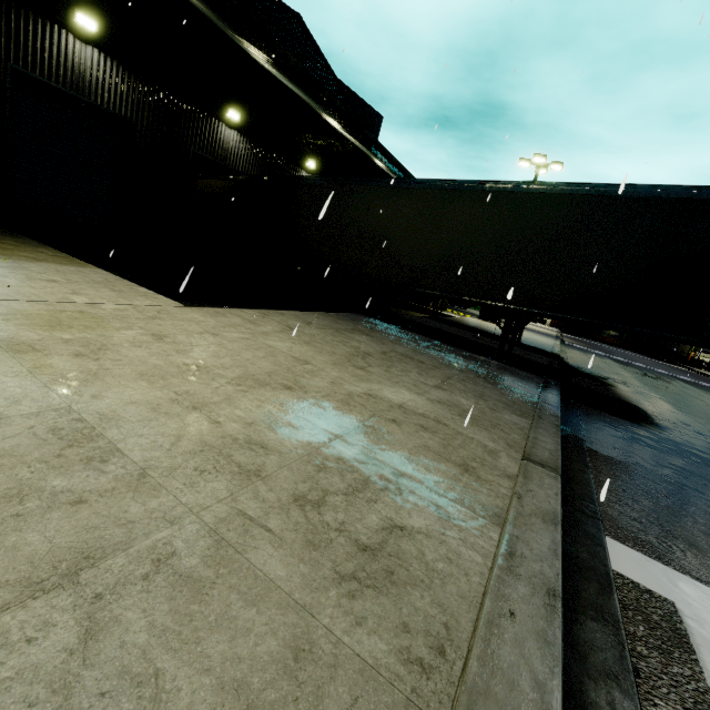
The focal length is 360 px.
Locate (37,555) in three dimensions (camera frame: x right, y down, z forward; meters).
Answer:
(-1.16, 0.73, 1.29)

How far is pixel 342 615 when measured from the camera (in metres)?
1.38

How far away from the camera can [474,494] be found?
98.0 inches

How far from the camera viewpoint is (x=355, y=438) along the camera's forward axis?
2814 millimetres

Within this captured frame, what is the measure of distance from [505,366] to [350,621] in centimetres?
759

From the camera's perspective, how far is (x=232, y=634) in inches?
47.8

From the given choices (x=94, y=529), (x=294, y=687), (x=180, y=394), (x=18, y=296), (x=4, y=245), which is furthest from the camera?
(x=4, y=245)

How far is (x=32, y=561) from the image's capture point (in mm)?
1268

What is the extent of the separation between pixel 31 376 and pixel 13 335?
0.88 m

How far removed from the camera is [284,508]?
1.86 meters

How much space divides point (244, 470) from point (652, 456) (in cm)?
620

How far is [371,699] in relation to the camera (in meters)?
1.14

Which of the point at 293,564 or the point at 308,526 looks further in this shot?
the point at 308,526

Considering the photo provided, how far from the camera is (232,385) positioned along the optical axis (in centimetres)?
316

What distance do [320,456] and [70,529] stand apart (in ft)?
4.43

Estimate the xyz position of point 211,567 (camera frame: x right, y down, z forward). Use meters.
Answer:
(-0.58, 0.86, 1.43)

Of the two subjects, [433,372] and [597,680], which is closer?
[597,680]

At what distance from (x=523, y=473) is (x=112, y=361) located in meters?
3.57

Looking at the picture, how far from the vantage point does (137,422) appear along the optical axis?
7.38 feet

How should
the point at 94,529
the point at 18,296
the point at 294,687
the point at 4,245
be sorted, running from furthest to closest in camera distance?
1. the point at 4,245
2. the point at 18,296
3. the point at 94,529
4. the point at 294,687

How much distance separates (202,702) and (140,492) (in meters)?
0.97

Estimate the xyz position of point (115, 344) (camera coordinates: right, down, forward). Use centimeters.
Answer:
(-226, -10, 335)
